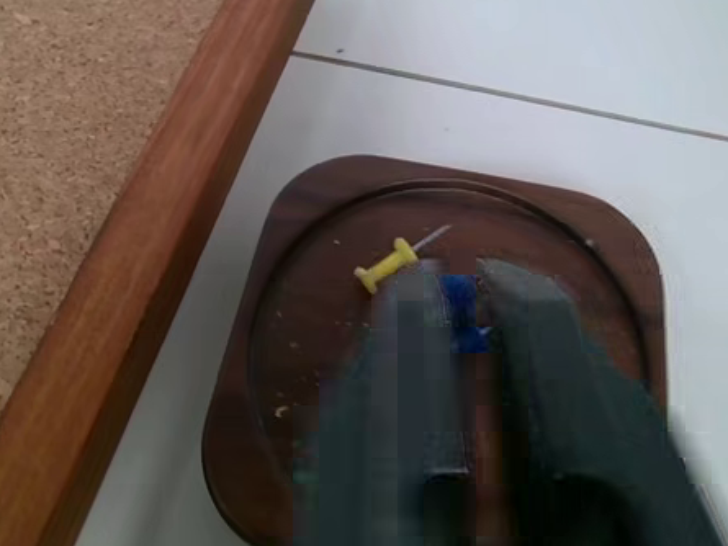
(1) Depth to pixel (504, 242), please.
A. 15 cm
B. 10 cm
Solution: A. 15 cm
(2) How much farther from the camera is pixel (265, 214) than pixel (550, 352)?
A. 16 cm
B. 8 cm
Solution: B. 8 cm
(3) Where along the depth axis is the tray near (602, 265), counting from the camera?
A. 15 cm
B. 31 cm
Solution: A. 15 cm
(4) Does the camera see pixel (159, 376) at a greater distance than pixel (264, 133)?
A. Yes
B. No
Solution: B. No
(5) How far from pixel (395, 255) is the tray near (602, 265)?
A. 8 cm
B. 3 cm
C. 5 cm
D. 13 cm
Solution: C. 5 cm
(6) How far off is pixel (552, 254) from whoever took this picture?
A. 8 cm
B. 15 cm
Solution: B. 15 cm
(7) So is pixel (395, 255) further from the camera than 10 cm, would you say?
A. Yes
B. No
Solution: A. Yes
